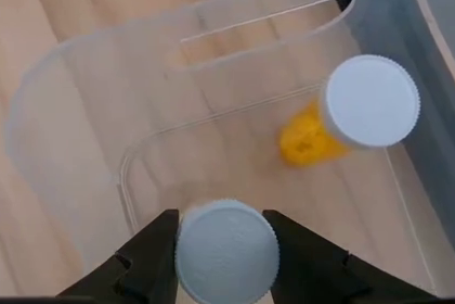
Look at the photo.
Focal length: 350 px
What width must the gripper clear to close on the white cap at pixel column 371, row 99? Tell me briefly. Somewhere near 0.026 meters.
